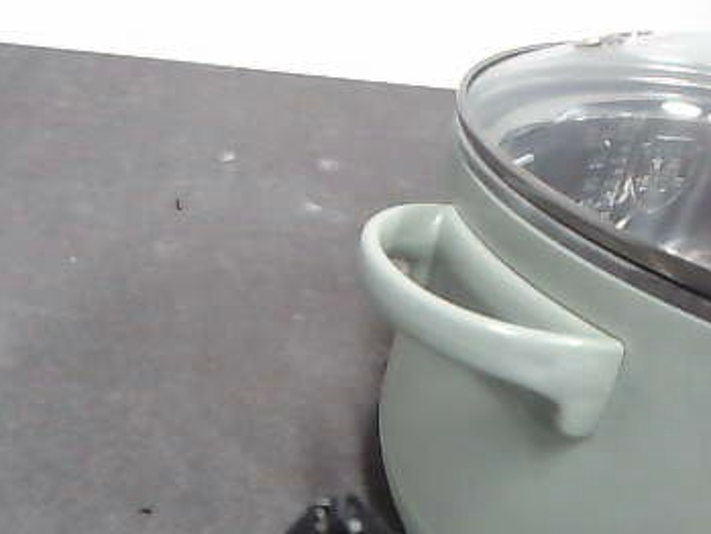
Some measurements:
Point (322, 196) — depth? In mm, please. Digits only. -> 563
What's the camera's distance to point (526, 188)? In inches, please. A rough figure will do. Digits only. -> 9
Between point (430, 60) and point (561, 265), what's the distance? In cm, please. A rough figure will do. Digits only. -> 62
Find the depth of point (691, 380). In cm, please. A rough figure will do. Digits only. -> 19
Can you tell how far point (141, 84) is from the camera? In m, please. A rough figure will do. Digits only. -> 0.70
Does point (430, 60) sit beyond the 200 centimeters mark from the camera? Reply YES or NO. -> NO.
